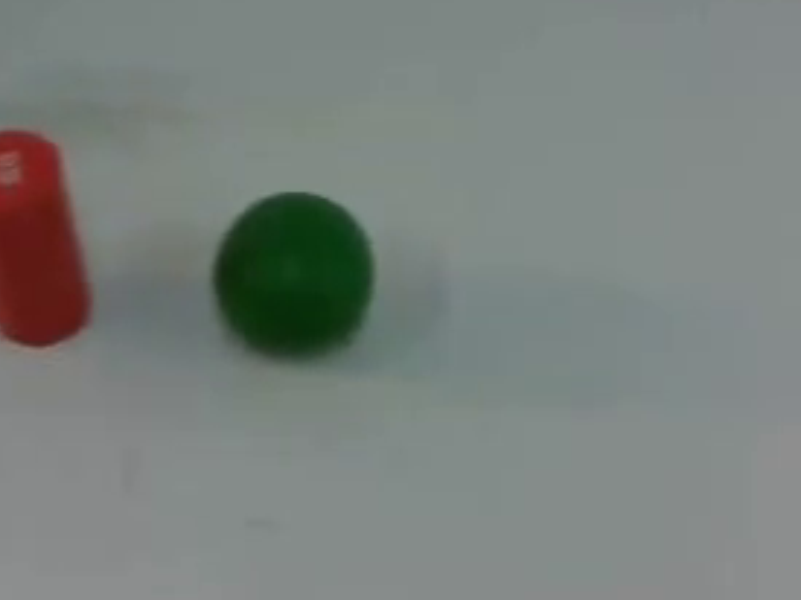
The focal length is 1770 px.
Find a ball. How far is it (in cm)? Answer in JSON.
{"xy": [292, 272], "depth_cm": 46.1}
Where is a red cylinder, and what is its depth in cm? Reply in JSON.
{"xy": [7, 176], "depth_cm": 45.2}
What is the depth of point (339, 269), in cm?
46.3
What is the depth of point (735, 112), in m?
0.534
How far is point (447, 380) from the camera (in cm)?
47.6
